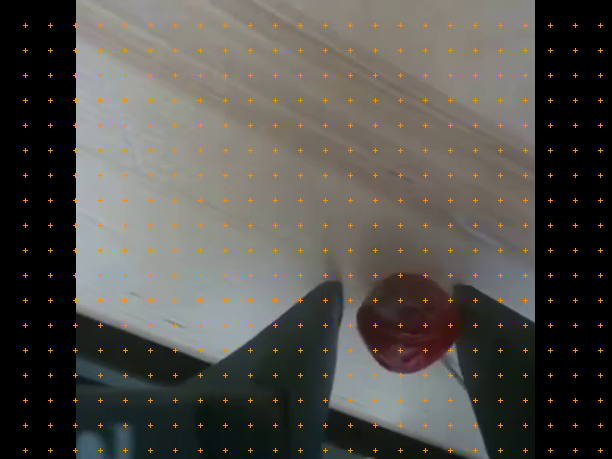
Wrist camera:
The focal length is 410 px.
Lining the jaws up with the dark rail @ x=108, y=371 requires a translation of 83mm left and 23mm down.
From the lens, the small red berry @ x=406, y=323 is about 90mm away.
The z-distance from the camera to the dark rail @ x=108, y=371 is 117mm.
